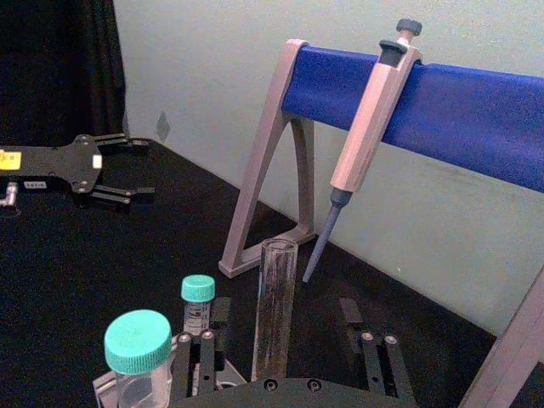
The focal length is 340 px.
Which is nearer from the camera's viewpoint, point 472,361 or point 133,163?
point 472,361

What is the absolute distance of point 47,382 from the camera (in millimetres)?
274

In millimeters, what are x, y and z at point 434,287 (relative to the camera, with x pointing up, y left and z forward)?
(-105, -206, 416)

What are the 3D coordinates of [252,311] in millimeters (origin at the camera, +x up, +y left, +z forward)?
(-119, 19, 370)

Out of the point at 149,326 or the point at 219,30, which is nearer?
the point at 149,326

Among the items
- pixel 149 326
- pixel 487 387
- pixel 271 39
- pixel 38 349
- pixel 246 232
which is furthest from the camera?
pixel 271 39

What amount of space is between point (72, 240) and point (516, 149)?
496 mm

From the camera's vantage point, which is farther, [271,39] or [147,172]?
[147,172]

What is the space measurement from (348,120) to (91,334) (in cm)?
31.7

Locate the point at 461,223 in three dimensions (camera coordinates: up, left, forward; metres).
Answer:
(-0.022, -0.215, 0.373)

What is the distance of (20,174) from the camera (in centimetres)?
31.3

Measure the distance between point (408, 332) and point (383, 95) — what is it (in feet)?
0.85

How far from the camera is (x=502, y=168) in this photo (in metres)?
0.23

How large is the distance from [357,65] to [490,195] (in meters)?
0.20

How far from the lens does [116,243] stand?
0.45 metres

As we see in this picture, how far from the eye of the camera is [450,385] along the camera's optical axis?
1.028ft

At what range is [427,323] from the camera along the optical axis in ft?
1.25

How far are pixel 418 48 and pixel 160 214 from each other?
42.1cm

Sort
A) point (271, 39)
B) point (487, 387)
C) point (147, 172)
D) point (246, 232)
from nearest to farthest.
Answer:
point (487, 387)
point (246, 232)
point (271, 39)
point (147, 172)

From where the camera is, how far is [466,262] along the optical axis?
1.252 ft

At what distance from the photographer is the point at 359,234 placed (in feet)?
1.56

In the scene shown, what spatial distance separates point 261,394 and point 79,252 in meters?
0.41

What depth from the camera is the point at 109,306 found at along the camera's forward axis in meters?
0.35
